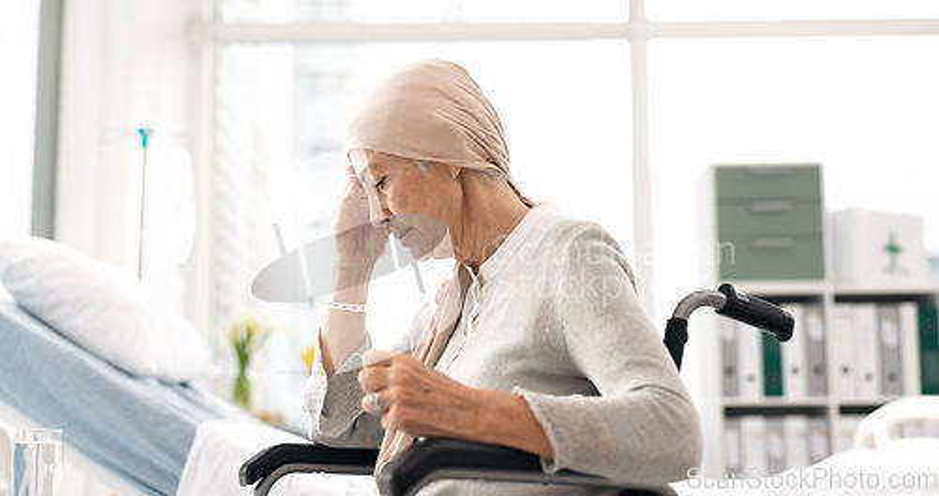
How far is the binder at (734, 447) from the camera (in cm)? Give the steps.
Edges: (731, 418), (733, 476)
Real size ≈ 21.3 cm
Size in the image = √((733 − 731)² + (476 − 418)²) = 58 px
Focal length ≈ 970 px
Distance = focal length × real size ÷ size in the image = 970 × 21.3 ÷ 58 = 356.2 cm
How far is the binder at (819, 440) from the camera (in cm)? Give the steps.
Edges: (817, 417), (820, 460)
Real size ≈ 15.8 cm
Size in the image = √((820 − 817)² + (460 − 417)²) = 43 px
Distance = focal length × real size ÷ size in the image = 970 × 15.8 ÷ 43 = 356.4 cm
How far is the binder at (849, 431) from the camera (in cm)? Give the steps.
Edges: (852, 414), (838, 452)
Real size ≈ 14.6 cm
Size in the image = √((852 − 838)² + (452 − 414)²) = 40 px
Distance = focal length × real size ÷ size in the image = 970 × 14.6 ÷ 40 = 354.1 cm
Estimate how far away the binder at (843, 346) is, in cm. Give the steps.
Edges: (843, 304), (846, 398)
Real size ≈ 34.8 cm
Size in the image = √((846 − 843)² + (398 − 304)²) = 94 px
Distance = focal length × real size ÷ size in the image = 970 × 34.8 ÷ 94 = 359.1 cm
